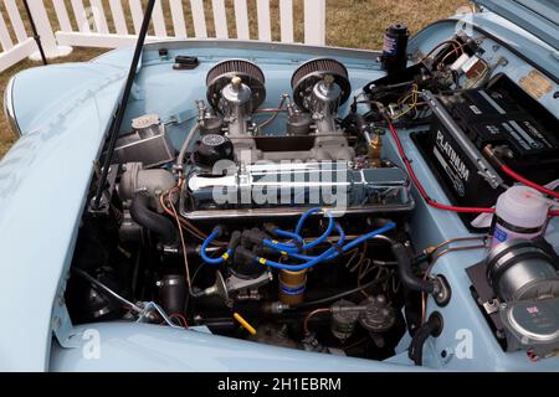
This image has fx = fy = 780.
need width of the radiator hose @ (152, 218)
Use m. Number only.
0.04
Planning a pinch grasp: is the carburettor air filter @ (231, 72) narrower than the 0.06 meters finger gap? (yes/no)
No
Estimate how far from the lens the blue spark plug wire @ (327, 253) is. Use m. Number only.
1.52
